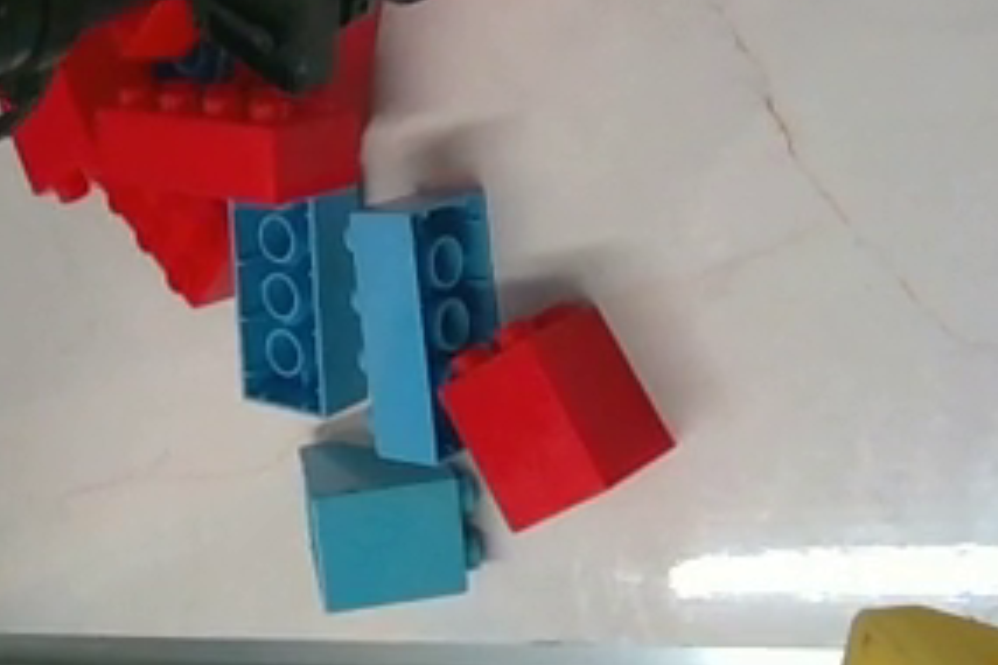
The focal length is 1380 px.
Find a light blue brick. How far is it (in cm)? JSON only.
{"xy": [390, 526], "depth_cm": 35.7}
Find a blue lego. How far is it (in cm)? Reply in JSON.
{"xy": [428, 306], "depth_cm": 33.6}
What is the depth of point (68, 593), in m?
0.50
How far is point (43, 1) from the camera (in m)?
0.23
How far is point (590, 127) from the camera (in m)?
0.33
